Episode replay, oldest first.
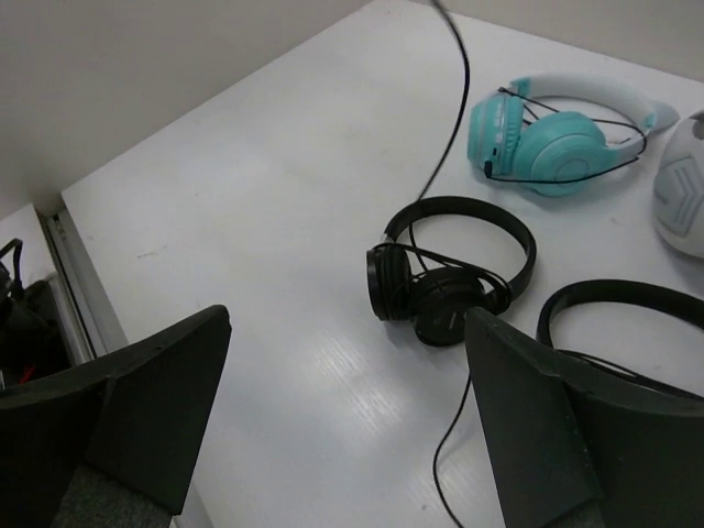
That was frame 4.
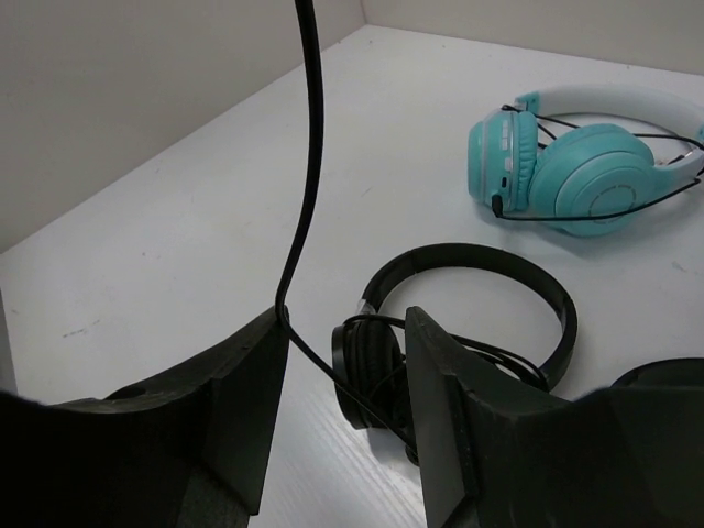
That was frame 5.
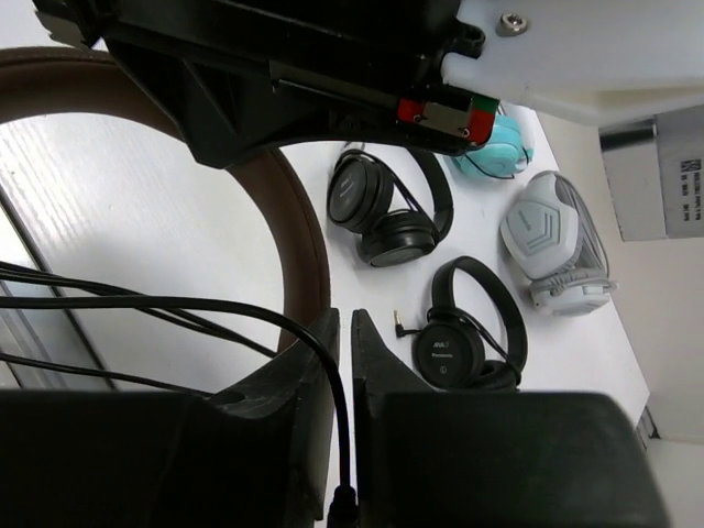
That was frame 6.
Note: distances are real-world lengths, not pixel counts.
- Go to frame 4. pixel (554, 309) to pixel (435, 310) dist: 10.2 cm
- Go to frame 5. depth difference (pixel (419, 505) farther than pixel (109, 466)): 19.6 cm
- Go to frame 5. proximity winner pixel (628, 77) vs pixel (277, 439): pixel (277, 439)
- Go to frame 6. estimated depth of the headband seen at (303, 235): 16.8 cm
